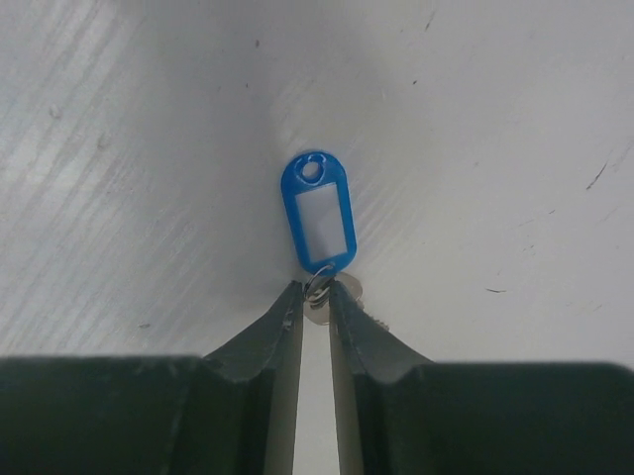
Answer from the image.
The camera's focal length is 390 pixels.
From the viewpoint of this photo, the blue-tagged key at (319, 213) is 14 centimeters away.
From the viewpoint of this photo, the spot at pixel (107, 315) is 13 centimeters away.
From the viewpoint of this photo, the spot at pixel (450, 20) is 12 centimeters away.
From the viewpoint of this photo, the white table at (495, 148) is 15 centimeters away.
From the viewpoint of this photo, the spot at pixel (107, 188) is 11 centimeters away.
From the viewpoint of this photo, the spot at pixel (272, 205) is 13 centimeters away.
From where the picture was taken, the spot at pixel (542, 150) is about 16 centimeters away.
